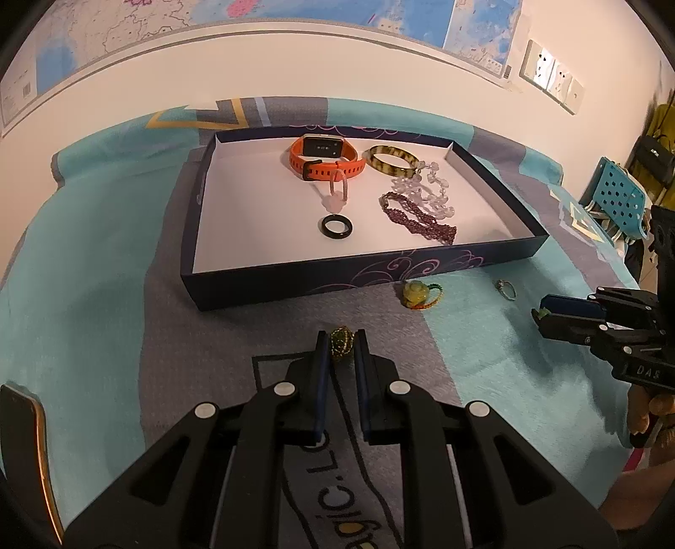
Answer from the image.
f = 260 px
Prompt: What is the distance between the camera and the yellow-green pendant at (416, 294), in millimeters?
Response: 152 millimeters

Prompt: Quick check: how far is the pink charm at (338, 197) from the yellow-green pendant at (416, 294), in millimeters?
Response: 106 millimeters

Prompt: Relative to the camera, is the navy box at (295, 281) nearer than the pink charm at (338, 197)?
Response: yes

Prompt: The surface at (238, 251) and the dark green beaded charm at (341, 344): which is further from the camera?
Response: the surface at (238, 251)

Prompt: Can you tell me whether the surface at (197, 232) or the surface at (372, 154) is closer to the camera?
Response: the surface at (197, 232)

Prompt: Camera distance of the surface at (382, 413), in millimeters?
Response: 72 millimeters

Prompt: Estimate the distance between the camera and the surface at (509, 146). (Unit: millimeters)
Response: 384 millimeters

